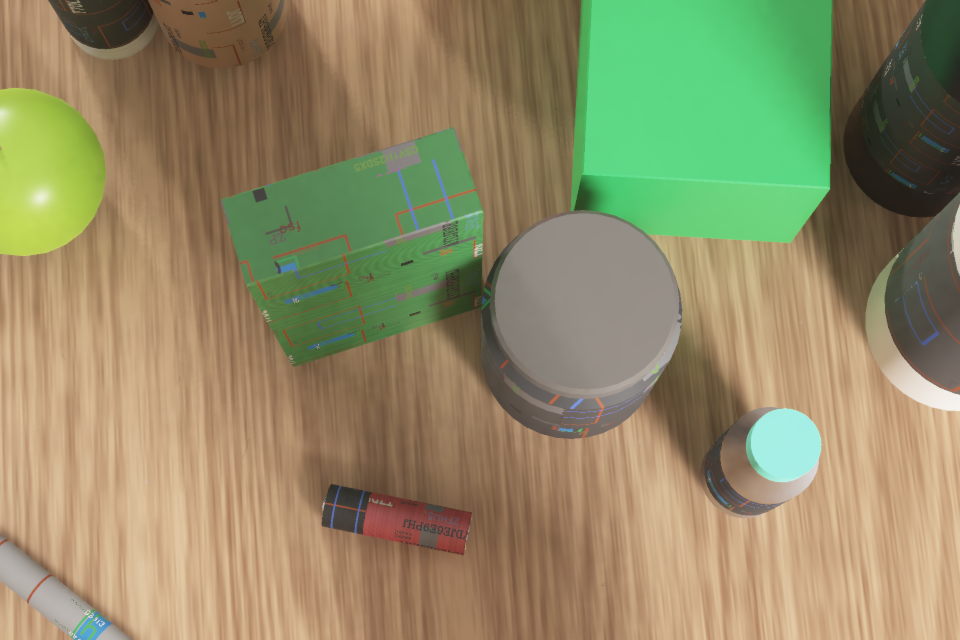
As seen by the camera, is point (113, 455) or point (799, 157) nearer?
point (799, 157)

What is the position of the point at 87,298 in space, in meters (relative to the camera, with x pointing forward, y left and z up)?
(0.832, 0.197, 0.011)

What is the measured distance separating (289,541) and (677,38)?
0.995 ft

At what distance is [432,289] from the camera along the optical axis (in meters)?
0.761

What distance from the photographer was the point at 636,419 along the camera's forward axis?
82.1 centimetres

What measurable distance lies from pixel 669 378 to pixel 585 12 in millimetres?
185

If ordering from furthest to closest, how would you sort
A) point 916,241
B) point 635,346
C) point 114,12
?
point 114,12, point 916,241, point 635,346

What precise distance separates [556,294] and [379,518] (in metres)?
0.153

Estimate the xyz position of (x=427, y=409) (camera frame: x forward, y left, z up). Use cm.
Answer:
(82.1, 2.6, -4.4)

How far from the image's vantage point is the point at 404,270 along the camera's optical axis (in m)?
0.710

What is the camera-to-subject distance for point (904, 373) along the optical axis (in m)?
0.800

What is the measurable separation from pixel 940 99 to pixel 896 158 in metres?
0.079

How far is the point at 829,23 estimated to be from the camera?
0.763m

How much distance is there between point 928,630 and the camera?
2.624 ft

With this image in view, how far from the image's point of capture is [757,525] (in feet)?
2.658

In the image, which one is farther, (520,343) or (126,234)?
(126,234)

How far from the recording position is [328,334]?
2.560 ft

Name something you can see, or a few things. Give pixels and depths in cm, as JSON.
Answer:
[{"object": "bottle", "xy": [761, 462], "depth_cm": 70.3}, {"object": "jar", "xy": [578, 323], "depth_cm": 71.1}]
